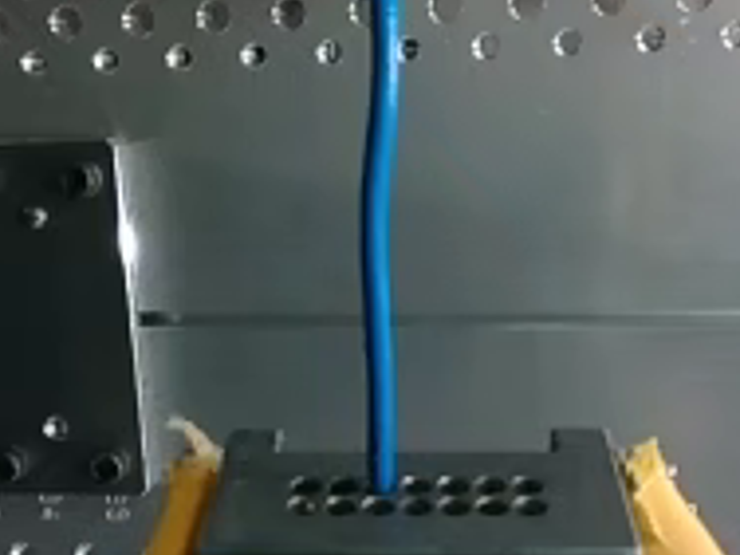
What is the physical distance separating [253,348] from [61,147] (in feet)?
0.242

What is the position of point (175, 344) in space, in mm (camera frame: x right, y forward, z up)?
(-54, 329, -19)

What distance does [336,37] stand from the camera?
11.97 inches

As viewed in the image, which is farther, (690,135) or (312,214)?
(312,214)

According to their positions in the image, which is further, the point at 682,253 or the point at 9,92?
the point at 9,92

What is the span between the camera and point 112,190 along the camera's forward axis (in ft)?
1.041

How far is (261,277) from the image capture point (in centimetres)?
32.0

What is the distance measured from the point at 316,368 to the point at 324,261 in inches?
1.17

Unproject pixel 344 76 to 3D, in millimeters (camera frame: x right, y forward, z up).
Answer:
(-6, 306, 51)

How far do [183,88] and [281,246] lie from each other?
0.158 ft

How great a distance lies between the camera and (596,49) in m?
0.294

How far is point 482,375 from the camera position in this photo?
315 mm

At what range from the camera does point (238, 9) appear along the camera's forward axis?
0.307 metres

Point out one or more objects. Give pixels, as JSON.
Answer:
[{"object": "blue cable", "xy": [379, 179]}, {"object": "dark block", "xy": [423, 529]}]

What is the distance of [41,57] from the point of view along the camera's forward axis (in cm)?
32.1

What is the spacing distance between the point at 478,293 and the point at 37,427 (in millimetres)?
131

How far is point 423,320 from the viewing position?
1.033 ft
